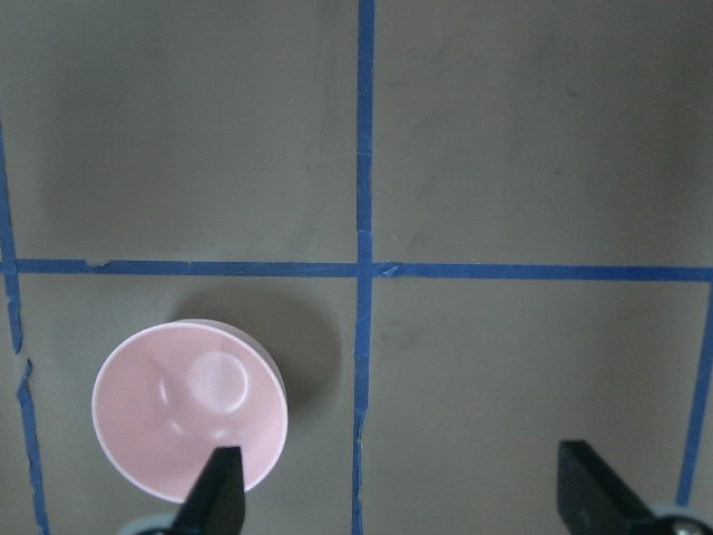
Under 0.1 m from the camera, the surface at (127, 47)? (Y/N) N.
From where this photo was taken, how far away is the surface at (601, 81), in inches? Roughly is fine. 12 in.
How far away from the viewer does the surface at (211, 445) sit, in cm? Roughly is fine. 37 cm.
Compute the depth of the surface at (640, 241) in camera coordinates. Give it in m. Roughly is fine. 0.34 m.
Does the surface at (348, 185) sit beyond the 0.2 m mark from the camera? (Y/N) Y.
